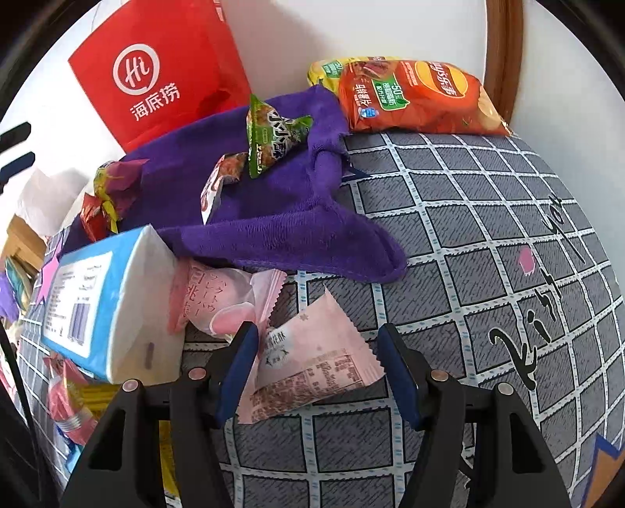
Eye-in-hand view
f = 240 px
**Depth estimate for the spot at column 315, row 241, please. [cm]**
12.1

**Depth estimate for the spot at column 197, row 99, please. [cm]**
23.6

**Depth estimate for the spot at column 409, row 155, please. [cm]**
18.5

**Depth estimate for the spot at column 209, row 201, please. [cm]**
13.7

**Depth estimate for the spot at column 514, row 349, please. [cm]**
9.3

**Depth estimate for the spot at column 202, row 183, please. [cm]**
20.9

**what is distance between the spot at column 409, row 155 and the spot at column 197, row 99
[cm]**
27.9

